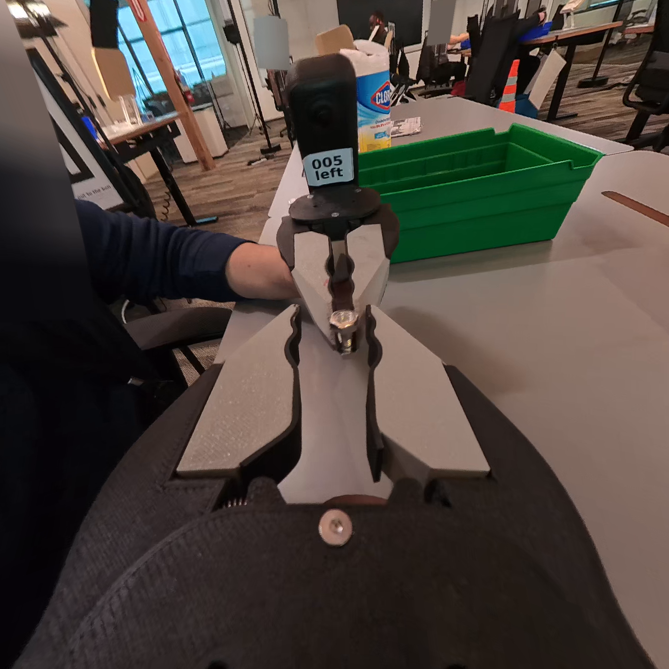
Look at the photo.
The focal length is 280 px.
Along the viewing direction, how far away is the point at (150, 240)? 38.5 cm
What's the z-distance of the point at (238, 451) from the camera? 6.7 cm
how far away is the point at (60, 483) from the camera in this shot 23.7 cm
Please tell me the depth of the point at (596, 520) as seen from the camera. 17.0 cm
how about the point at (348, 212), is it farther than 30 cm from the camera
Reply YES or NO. NO
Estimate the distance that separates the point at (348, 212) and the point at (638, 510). 26.7 cm
